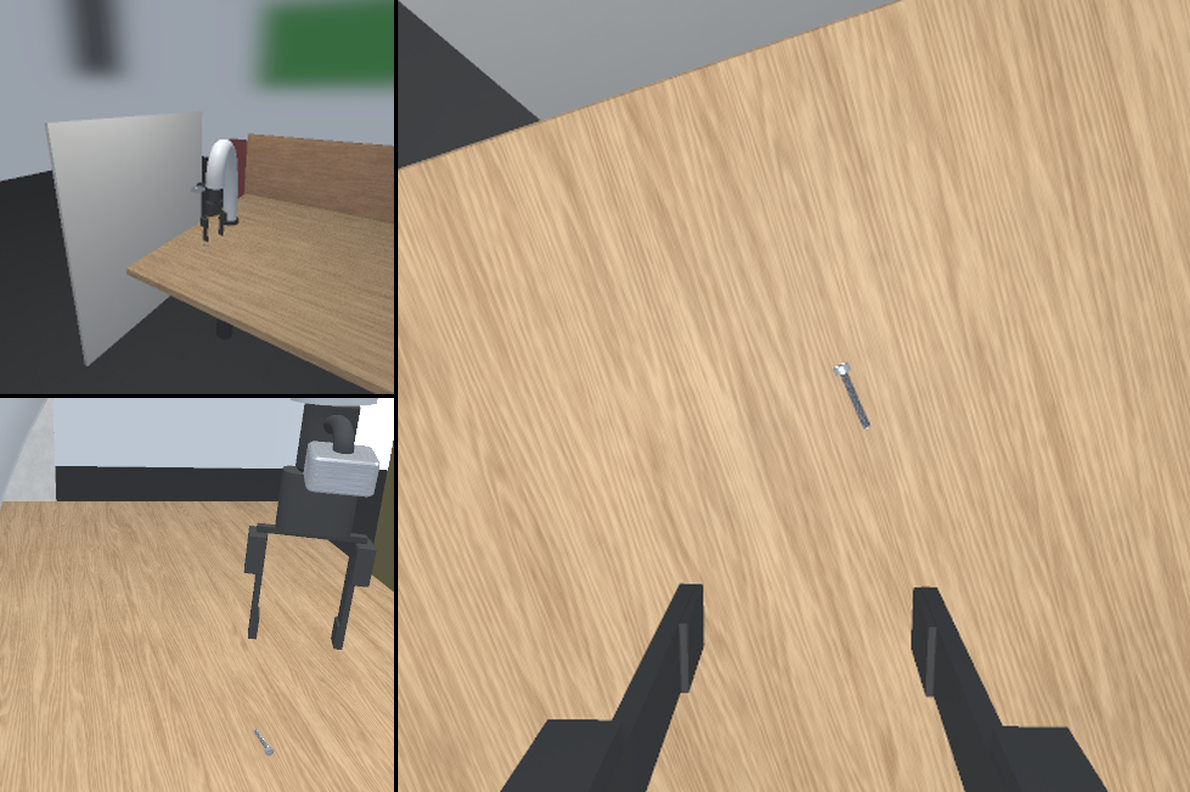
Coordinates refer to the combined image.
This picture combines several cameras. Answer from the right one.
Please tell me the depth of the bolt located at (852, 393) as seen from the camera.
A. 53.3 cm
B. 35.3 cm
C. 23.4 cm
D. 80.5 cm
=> C
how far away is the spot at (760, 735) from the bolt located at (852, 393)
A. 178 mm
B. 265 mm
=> A
